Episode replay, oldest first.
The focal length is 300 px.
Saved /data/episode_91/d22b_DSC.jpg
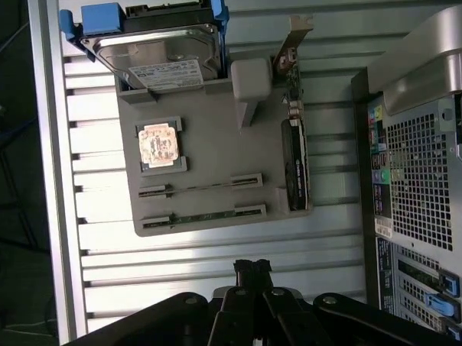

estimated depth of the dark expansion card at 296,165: 29.0 cm
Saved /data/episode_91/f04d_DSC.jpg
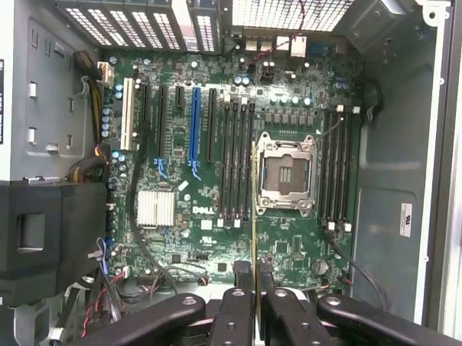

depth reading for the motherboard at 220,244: 37.9 cm
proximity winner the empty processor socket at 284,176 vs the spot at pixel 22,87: the spot at pixel 22,87
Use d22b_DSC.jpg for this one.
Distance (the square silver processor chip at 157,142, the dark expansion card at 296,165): 16.1 cm
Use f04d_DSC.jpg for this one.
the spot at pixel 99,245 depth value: 29.6 cm
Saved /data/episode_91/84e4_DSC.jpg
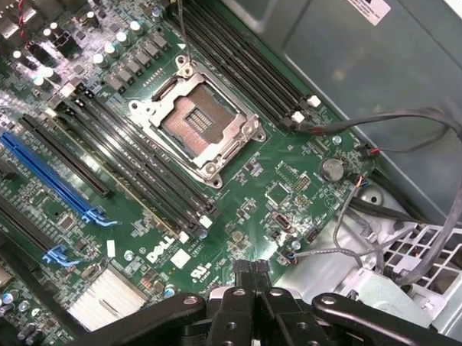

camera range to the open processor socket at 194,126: 25.6 cm
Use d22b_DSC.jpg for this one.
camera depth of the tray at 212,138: 36.2 cm
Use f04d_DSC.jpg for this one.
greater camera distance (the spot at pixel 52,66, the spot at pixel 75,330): the spot at pixel 75,330
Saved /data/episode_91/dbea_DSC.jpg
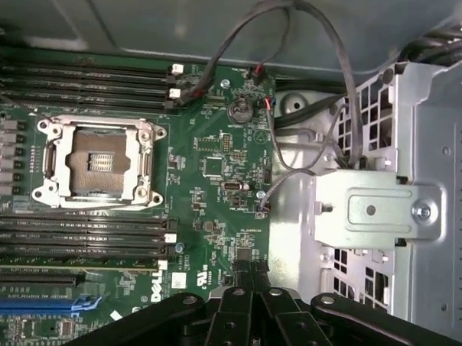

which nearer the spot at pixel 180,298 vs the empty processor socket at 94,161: the spot at pixel 180,298
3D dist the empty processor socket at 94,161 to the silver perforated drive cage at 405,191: 23.1 cm
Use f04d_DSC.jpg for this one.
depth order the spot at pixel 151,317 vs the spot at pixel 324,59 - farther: the spot at pixel 324,59
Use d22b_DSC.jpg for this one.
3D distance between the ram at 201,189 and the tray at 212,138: 6.3 cm
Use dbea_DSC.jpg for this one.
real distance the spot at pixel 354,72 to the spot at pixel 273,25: 10.7 cm
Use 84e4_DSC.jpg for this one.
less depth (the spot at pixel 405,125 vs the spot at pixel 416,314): the spot at pixel 416,314
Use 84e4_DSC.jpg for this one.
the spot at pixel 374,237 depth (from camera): 28.3 cm
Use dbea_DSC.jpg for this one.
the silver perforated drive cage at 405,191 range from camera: 19.0 cm
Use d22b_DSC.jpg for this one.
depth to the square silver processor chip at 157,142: 35.0 cm
